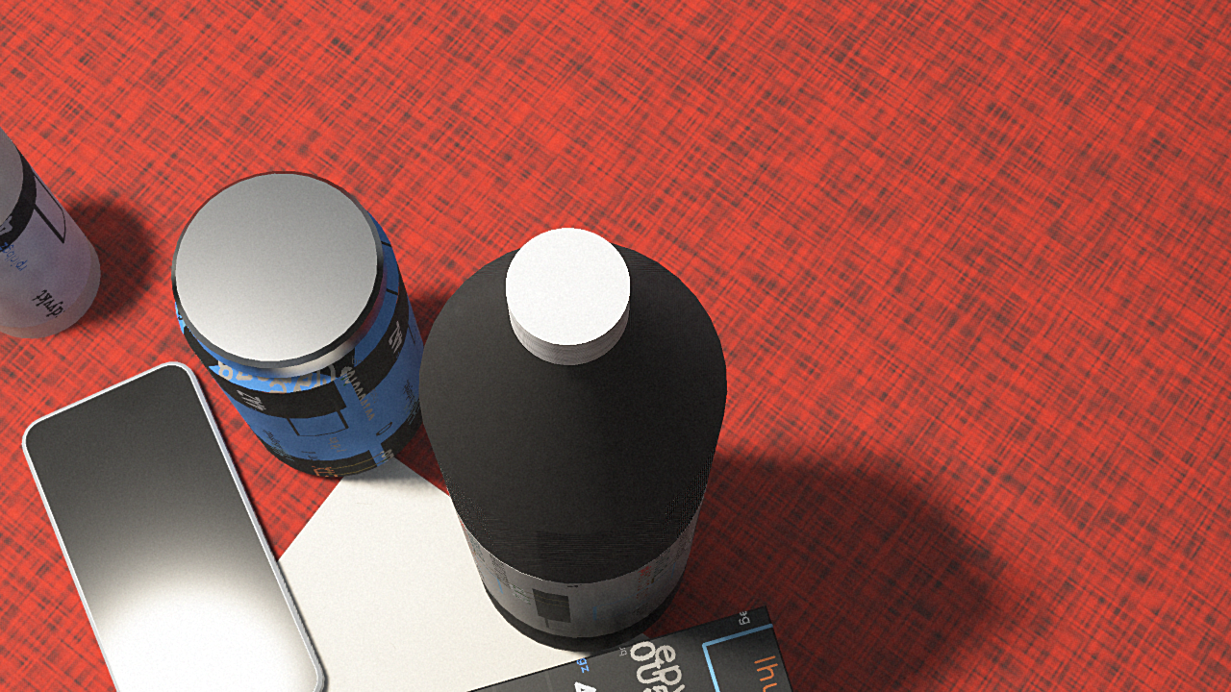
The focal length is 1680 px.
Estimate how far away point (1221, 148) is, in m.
0.760
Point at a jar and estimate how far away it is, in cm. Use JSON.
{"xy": [302, 320], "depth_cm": 57.3}
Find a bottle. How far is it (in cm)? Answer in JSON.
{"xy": [575, 432], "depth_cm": 43.7}
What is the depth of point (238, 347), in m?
0.570
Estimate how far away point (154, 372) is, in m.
0.713
